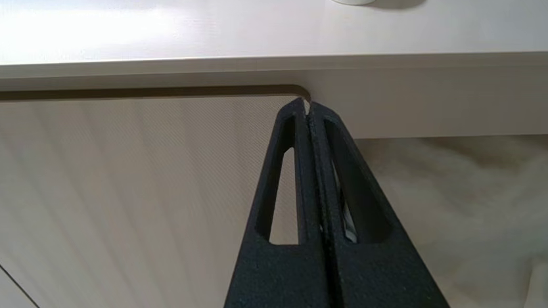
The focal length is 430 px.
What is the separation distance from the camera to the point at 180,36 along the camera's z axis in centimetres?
37.3

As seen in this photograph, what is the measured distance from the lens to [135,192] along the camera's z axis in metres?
0.46

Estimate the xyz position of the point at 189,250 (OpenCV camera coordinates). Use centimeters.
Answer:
(-10.7, 12.1, 54.8)

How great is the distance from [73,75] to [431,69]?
304mm

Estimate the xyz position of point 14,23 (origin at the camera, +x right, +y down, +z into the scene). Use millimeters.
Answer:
(-245, -123, 395)

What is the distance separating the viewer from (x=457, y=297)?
70.9cm

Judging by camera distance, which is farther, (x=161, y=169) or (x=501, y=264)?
(x=501, y=264)

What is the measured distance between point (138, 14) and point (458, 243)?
1.954ft

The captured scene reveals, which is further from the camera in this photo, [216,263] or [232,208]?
[216,263]

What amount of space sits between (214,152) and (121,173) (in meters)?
0.10

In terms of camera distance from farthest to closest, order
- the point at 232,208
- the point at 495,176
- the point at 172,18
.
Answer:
the point at 495,176, the point at 232,208, the point at 172,18

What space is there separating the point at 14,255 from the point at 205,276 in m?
0.25

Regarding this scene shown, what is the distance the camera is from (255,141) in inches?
16.13

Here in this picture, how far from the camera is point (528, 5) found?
1.324 feet

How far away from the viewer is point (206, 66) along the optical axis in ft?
1.16

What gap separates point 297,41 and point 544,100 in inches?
9.23

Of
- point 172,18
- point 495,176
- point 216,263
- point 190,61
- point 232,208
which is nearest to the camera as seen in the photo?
point 190,61

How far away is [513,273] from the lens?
0.73 meters

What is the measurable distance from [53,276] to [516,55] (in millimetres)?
612

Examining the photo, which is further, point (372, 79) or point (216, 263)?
point (216, 263)

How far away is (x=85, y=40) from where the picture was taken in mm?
371

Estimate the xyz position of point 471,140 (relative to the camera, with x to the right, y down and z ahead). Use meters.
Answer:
(0.317, -0.022, 0.689)

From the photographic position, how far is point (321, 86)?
0.38 meters
